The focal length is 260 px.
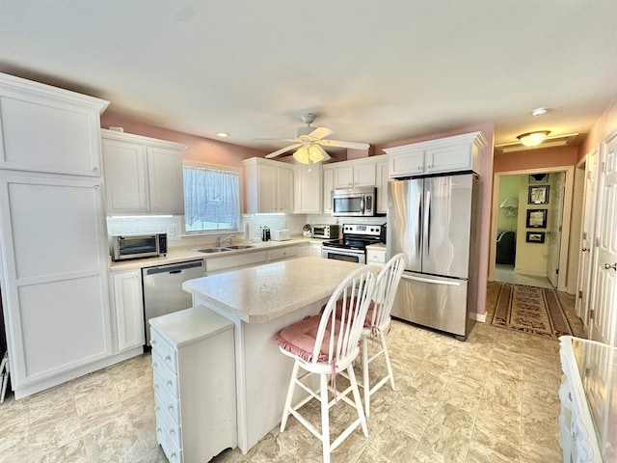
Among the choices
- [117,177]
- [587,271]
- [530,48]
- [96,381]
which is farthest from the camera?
[587,271]

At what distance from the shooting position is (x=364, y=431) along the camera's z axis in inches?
64.7

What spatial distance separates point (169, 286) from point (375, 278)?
7.29 ft

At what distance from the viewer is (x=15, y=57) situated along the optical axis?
1.77 metres

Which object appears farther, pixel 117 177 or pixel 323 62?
pixel 117 177

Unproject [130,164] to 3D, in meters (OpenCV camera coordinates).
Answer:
(-1.84, -0.69, 2.73)

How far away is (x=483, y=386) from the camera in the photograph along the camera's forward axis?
214cm

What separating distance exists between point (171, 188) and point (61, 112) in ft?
3.77

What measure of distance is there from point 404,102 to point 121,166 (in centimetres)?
288

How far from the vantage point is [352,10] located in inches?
53.6

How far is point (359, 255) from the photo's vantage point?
149 inches

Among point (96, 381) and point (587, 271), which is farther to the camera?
point (587, 271)

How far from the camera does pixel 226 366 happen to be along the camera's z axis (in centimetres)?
146

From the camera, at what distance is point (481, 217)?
10.7 ft

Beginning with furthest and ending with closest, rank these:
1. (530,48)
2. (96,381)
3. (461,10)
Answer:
1. (96,381)
2. (530,48)
3. (461,10)

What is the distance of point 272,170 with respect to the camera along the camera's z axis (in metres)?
4.29

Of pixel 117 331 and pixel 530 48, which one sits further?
pixel 117 331

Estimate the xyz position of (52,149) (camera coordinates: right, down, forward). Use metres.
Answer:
(-1.97, -0.64, 2.03)

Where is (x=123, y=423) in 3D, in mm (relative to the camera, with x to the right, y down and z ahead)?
(-1248, 1301, 1779)

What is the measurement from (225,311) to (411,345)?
7.15 ft

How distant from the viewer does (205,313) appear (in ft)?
5.19

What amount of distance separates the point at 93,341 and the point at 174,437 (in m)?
1.51

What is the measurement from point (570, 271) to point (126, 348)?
6326 mm
